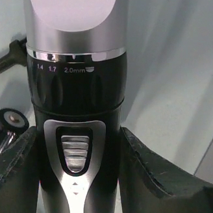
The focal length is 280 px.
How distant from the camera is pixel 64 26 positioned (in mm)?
94

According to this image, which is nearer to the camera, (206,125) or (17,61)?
(17,61)

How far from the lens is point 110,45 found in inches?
3.96

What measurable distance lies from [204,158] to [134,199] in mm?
75

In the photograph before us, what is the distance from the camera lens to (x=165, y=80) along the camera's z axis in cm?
14.6

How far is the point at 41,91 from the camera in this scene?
4.17 inches

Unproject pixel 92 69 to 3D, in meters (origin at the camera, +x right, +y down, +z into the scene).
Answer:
(-0.005, -0.013, 0.101)

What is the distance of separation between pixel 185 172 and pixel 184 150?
82mm

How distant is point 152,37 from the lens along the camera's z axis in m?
0.135

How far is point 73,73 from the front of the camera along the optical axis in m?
0.100

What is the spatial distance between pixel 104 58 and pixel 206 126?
86 mm

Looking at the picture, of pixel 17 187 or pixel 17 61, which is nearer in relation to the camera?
pixel 17 187

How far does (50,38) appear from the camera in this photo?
0.096m

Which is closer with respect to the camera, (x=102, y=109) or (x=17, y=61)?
(x=102, y=109)

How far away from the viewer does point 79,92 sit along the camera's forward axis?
4.07 inches

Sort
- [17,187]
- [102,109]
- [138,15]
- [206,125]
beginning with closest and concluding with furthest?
1. [17,187]
2. [102,109]
3. [138,15]
4. [206,125]

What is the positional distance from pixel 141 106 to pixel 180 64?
0.096ft

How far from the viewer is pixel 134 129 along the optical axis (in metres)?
0.159

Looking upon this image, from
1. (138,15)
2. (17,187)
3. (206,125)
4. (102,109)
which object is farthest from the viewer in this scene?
(206,125)

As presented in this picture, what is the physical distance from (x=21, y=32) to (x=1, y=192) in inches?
3.34

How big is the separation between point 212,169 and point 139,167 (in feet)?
0.237

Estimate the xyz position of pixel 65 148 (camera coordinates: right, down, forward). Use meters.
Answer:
(-0.017, 0.017, 0.113)

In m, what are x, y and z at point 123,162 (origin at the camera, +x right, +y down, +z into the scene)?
(0.008, 0.026, 0.131)
